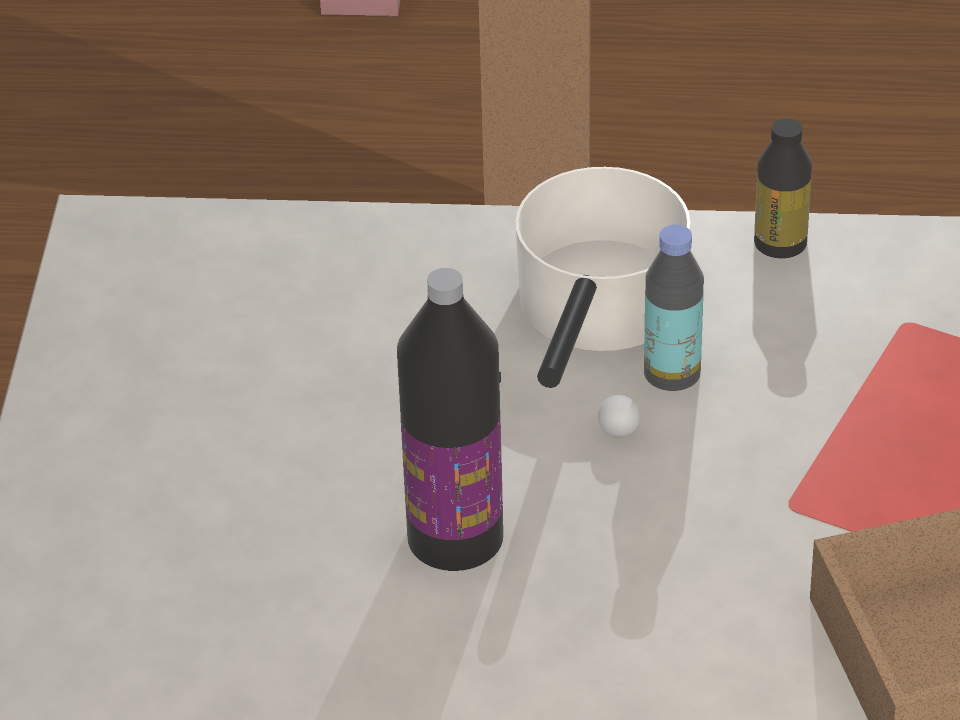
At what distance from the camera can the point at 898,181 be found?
435.7cm

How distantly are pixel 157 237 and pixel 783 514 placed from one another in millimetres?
734

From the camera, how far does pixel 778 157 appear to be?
2999mm

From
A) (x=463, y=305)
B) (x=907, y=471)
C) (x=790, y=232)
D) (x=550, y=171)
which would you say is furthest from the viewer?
(x=550, y=171)

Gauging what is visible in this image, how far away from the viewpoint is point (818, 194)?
4.340 metres

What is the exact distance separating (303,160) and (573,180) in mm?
1434

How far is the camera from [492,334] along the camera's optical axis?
2639mm

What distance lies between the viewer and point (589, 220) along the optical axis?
3.076 metres

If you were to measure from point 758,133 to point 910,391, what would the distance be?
1564 millimetres

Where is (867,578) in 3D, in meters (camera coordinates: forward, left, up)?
(2.713, -0.344, -0.194)

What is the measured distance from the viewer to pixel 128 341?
3.003 meters

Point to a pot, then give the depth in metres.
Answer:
[590, 258], 3.073 metres

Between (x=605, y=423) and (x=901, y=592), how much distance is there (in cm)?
32.9

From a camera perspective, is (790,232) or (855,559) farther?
(790,232)

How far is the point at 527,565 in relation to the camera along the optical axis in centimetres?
276.7

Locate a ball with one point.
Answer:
(618, 416)

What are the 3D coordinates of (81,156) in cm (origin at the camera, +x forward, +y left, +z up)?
(444.3, 57.9, 29.6)

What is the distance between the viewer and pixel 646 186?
3.031m

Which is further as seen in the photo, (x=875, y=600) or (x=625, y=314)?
(x=625, y=314)
